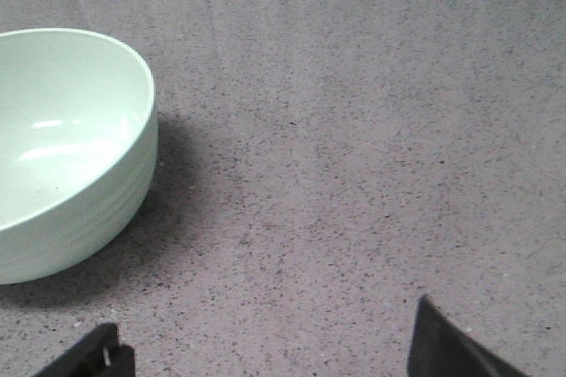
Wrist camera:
Question: Relative to my fingertips, how far to the side is the bowl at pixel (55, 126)?
Answer: left 17 centimeters

Question: would 23 centimeters of forward travel leave the gripper short of the bowl
Write 1 for yes and 0 for no.
Answer: 1

